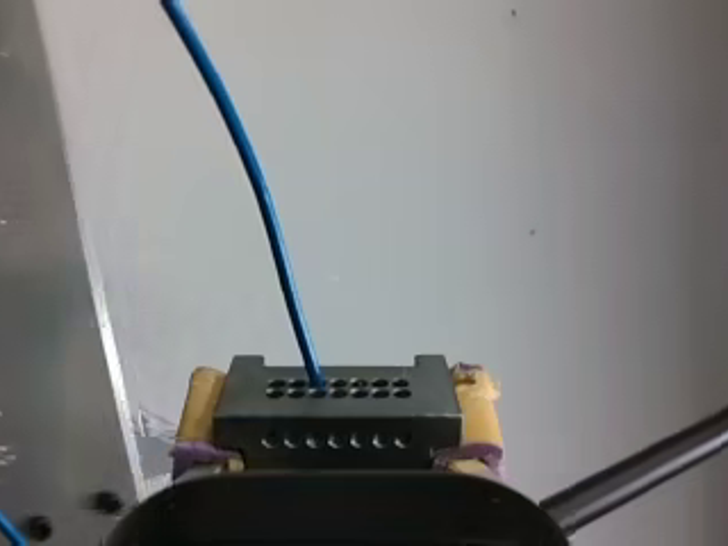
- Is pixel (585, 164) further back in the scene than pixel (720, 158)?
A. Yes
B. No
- B
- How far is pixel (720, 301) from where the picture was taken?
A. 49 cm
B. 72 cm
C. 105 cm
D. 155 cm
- D
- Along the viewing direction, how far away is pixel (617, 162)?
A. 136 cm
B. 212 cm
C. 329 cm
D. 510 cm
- A
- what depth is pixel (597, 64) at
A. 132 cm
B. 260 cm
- A
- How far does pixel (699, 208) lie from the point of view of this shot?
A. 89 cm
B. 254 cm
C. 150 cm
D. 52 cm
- C
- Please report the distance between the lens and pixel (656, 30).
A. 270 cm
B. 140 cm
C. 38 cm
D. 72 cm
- B
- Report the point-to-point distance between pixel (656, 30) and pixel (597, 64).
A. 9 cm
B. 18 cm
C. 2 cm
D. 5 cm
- B
